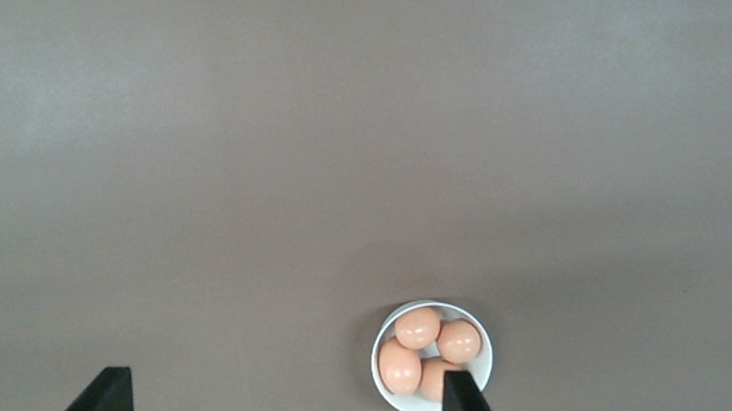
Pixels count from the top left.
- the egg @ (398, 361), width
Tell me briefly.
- Width-wise, the egg @ (398, 361) comes in at 4.0 centimetres.
